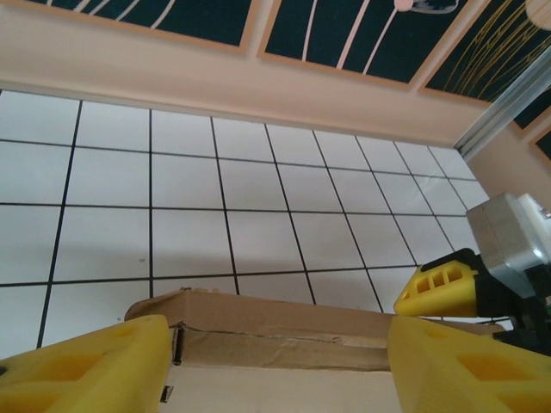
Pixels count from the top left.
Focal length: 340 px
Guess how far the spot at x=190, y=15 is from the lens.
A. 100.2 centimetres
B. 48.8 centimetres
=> B.
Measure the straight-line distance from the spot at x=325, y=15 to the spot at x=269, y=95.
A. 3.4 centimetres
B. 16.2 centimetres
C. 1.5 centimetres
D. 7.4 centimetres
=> B.
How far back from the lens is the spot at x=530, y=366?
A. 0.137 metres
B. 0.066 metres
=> B.
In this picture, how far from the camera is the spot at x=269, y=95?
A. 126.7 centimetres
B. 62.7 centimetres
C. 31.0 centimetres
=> B.
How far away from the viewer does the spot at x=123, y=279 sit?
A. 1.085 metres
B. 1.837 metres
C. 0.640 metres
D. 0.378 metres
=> D.
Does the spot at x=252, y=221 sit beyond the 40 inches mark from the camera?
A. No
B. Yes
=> A.
